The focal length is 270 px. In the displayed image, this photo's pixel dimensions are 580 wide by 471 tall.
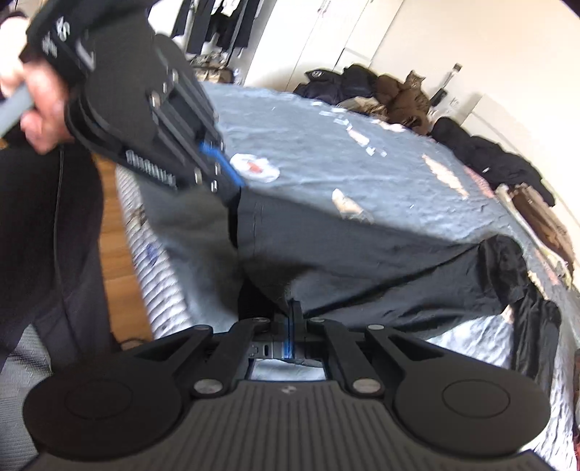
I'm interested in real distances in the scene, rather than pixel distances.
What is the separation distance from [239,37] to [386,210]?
1.727m

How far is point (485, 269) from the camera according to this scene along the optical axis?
1.457 ft

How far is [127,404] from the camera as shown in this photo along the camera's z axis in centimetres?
4.4

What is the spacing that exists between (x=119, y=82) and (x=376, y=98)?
1.365 metres

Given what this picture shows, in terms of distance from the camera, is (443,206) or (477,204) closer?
(443,206)

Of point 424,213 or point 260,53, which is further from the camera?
point 260,53

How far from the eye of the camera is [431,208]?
53.3 cm

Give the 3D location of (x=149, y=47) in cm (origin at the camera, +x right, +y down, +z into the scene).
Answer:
(-8.6, -12.2, 11.8)

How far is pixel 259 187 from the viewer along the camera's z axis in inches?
13.80

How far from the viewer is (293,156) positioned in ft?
1.451

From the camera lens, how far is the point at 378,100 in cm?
116.1

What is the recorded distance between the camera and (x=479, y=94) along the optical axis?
1353 mm

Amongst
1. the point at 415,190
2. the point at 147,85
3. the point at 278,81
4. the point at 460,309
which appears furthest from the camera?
the point at 278,81

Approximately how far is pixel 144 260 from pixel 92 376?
0.780 ft

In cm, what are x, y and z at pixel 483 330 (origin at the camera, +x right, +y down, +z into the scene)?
(32.7, 14.7, 34.2)

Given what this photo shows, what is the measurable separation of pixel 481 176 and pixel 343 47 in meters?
1.554

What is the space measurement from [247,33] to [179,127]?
1862 millimetres

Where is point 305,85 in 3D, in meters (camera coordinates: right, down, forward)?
(0.089, -0.771, 1.157)

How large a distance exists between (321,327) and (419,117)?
4.200 feet

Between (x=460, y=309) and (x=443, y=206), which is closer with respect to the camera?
(x=460, y=309)

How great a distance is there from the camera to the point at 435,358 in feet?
0.222

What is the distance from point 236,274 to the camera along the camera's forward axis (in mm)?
250

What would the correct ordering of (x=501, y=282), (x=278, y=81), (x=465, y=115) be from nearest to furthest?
(x=501, y=282), (x=465, y=115), (x=278, y=81)
